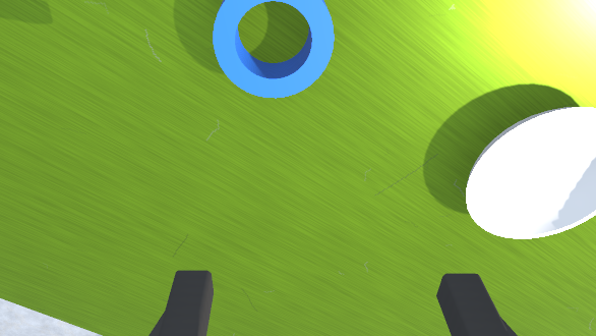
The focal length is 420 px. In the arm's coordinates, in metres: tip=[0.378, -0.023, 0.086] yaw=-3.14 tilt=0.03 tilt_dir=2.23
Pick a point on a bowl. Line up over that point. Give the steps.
Bowl: at (537, 175)
Spot straight below the gripper: (300, 83)
Offset right in the picture ≈ 0.133 m
Offset up in the picture ≈ -0.060 m
Picture right, in the arm's axes = (cos(yaw), sin(yaw)) = (cos(-3.14), sin(-3.14)) = (-1.000, -0.002)
Picture up, in the arm's axes = (-sin(yaw), cos(yaw)) = (0.002, -1.000)
Move = offset right × picture right + offset up × picture up = 0.133 × (-1.000, -0.002) + (-0.060) × (0.002, -1.000) = (-0.133, 0.060) m
Goal = tip + move = (0.378, -0.023) + (-0.133, 0.060) = (0.245, 0.037) m
Length of the move = √((-0.133)² + 0.060²) = 0.146 m
Already lined up (within 0.02 m)? 0.146 ≥ 0.02, so no
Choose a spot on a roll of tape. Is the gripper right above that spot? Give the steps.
Roll of tape: at (259, 70)
Spot straight below the gripper: (300, 83)
Offset right in the picture ≈ -0.018 m
Offset up in the picture ≈ 0.003 m
Picture right, in the arm's axes = (cos(yaw), sin(yaw)) = (cos(-3.14), sin(-3.14)) = (-1.000, -0.002)
Picture up, in the arm's axes = (-sin(yaw), cos(yaw)) = (0.002, -1.000)
Move = offset right × picture right + offset up × picture up = -0.018 × (-1.000, -0.002) + 0.003 × (0.002, -1.000) = (0.018, -0.003) m
Goal = tip + move = (0.378, -0.023) + (0.018, -0.003) = (0.396, -0.026) m
Length of the move = √(0.018² + (-0.003)²) = 0.018 m
Lined up (within 0.02 m)? 0.018 < 0.02, so yes
